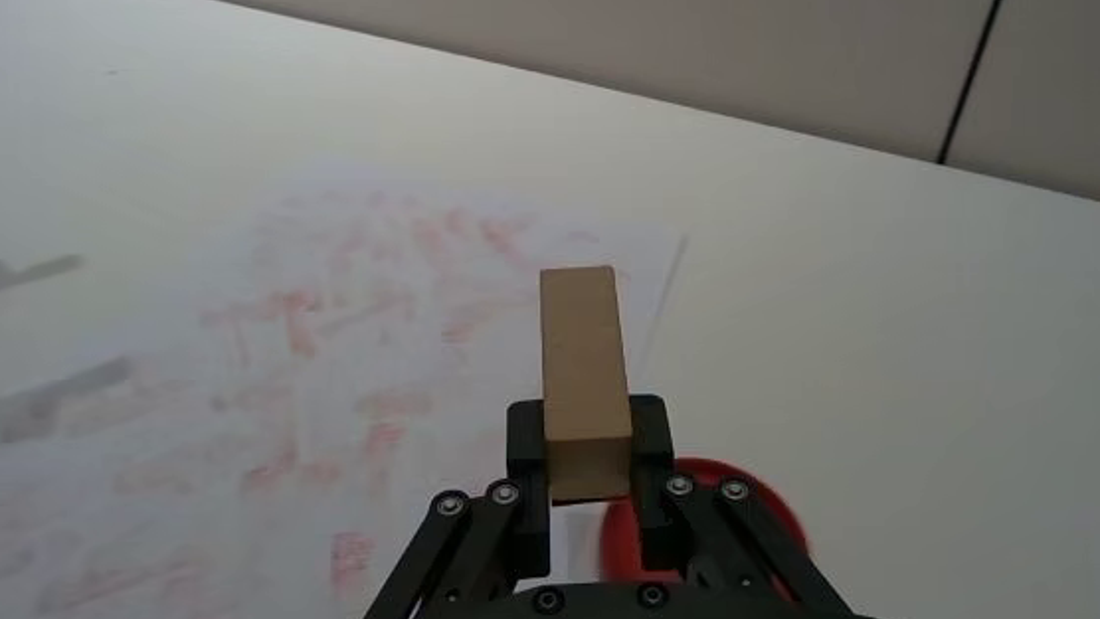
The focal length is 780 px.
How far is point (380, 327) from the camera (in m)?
0.318
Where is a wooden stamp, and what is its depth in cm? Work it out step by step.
Location: (582, 351)
Edge pixels: (577, 267), (592, 499)
Apparent size = √((592 - 577)² + (499 - 267)²) = 232 px
Physical size ≈ 5.1 cm
Depth = focal length × physical size / apparent size = 780 × 5.1 / 232 = 17.1 cm
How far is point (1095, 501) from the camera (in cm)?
27.3
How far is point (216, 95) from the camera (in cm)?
48.0
